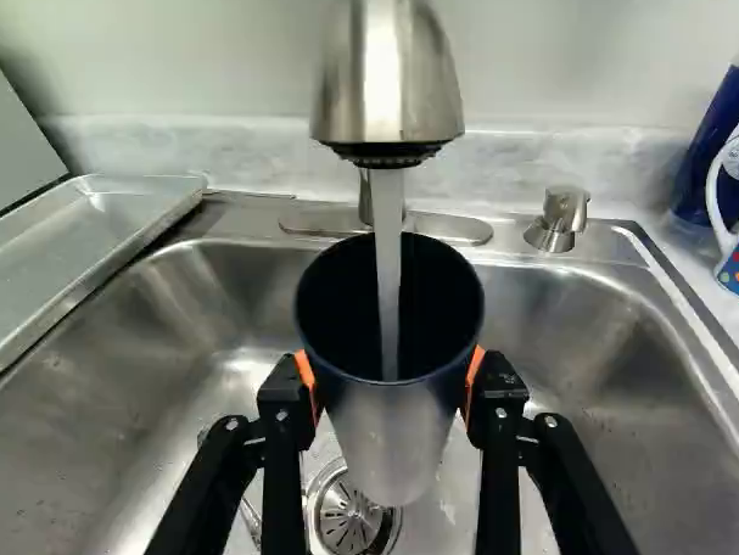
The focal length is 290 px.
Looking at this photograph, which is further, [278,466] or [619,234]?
[619,234]

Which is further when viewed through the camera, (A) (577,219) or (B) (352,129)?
(A) (577,219)

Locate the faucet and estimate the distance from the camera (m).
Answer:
(387, 76), 0.084 m

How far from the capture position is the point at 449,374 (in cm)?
9.4

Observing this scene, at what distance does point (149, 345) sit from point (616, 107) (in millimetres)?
612

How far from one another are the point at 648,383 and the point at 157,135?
652mm

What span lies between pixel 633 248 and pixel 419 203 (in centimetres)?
25.6

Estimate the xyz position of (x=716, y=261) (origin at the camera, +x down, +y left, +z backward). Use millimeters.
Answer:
(-18, -375, -281)

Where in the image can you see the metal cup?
(397,429)

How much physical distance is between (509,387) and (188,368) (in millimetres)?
435

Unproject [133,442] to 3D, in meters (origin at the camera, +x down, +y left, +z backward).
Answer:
(0.192, 0.274, -0.343)

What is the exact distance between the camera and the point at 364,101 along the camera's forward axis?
0.085 meters

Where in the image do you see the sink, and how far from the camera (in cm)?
(96, 411), 30.0 cm

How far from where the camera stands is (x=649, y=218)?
345 mm

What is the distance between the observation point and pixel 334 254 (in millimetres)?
135

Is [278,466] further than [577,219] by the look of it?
No

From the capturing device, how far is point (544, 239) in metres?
0.313

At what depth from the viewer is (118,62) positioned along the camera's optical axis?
402 mm

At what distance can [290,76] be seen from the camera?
1.226 ft

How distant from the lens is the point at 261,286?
391mm
